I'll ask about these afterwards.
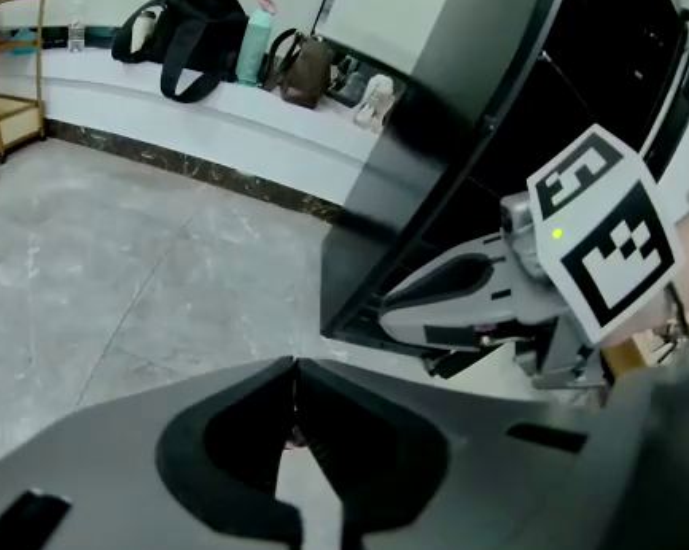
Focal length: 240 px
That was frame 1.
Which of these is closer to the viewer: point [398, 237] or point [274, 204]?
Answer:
point [398, 237]
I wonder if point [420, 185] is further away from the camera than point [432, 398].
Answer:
yes
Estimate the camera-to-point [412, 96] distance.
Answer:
~45.4cm
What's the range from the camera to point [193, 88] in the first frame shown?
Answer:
~51.0cm
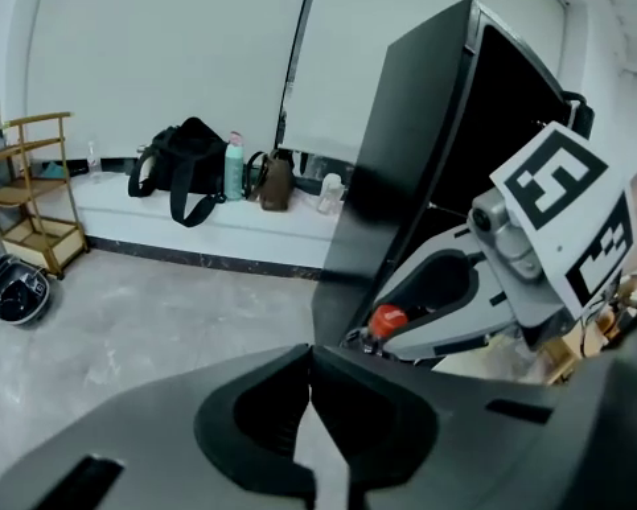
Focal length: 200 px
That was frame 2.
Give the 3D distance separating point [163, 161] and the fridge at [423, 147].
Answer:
~95.1cm
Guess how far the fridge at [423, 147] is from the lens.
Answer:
~30.5cm
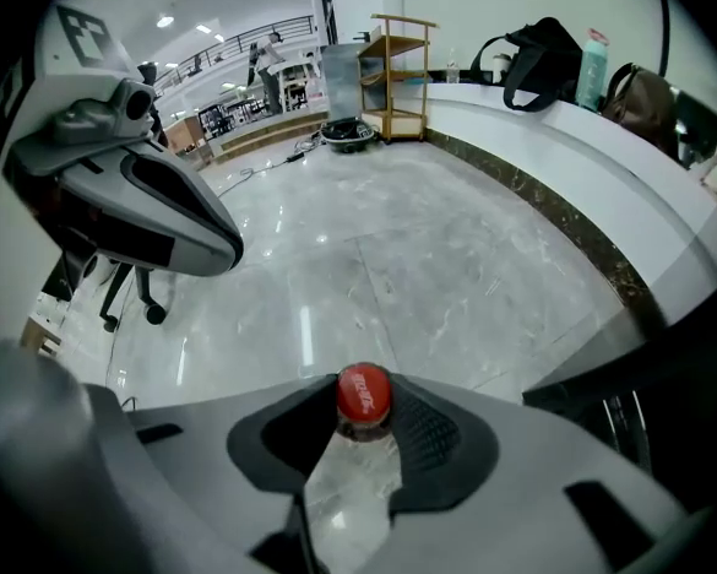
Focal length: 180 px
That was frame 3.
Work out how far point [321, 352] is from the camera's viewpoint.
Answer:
~31.9cm
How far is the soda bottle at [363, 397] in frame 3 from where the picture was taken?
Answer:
~9.5cm
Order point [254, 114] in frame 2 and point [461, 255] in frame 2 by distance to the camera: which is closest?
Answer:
point [461, 255] in frame 2
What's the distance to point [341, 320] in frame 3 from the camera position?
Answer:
~35.3cm
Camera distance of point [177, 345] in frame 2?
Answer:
~64.4cm
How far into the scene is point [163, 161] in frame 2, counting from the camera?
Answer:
~66.9cm
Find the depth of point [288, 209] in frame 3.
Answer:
~64.8cm
